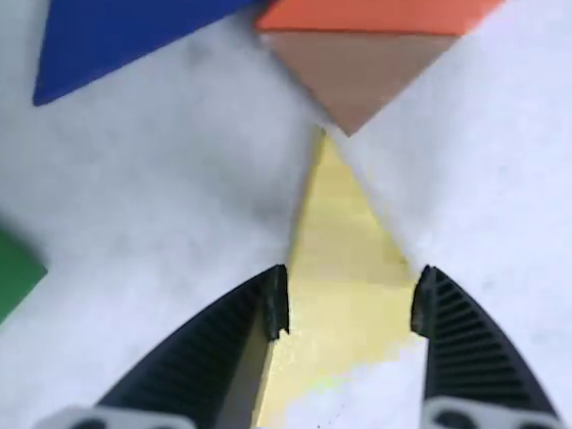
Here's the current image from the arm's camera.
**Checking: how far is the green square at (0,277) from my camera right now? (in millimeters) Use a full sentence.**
The green square at (0,277) sits 129 millimeters from the camera.

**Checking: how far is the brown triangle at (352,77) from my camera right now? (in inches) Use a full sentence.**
The distance between the lens and the brown triangle at (352,77) is 4.3 inches.

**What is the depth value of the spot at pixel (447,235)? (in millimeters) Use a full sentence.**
In this image, the depth of the spot at pixel (447,235) is roughly 129 millimeters.

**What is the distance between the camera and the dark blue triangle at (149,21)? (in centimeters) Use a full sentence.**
Looking through the camera, the dark blue triangle at (149,21) is about 10.0 centimeters away.

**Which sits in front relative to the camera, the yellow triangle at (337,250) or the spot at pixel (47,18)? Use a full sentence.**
Looking at the yellow triangle at (337,250) and the spot at pixel (47,18), what sits nearer the lens is the spot at pixel (47,18).

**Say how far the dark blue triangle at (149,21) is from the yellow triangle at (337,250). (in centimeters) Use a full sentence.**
Measured point to point, the dark blue triangle at (149,21) and the yellow triangle at (337,250) are 7.4 centimeters apart.

